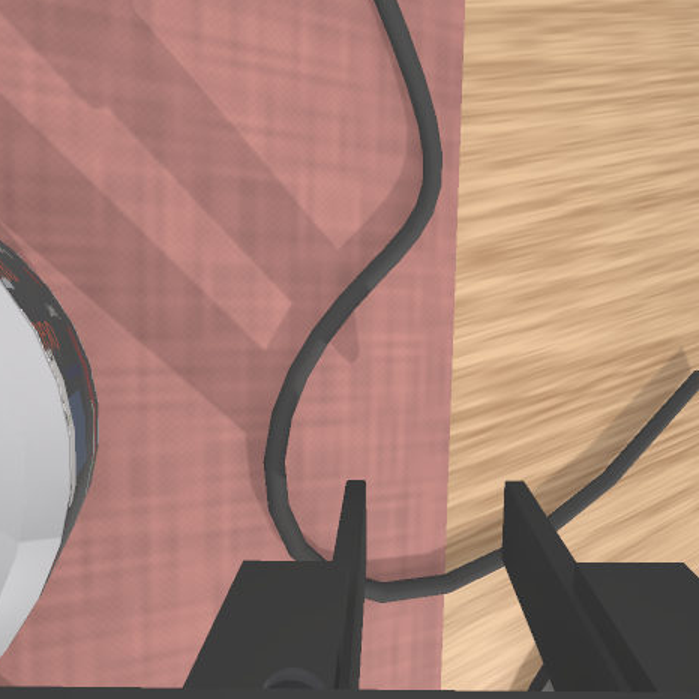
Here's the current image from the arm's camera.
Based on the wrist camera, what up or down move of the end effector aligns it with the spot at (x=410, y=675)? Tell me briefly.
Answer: Estimate: 0.050 m down.
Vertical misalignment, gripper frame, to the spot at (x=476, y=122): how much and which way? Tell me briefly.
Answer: About 0.084 m up.
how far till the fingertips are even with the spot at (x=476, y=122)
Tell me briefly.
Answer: Still 0.033 m.
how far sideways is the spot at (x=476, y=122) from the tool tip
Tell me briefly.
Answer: Estimate: 0.011 m to the right.
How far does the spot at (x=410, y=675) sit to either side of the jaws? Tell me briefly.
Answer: 0.004 m to the left or so.
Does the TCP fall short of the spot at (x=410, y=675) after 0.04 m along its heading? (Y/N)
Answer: N
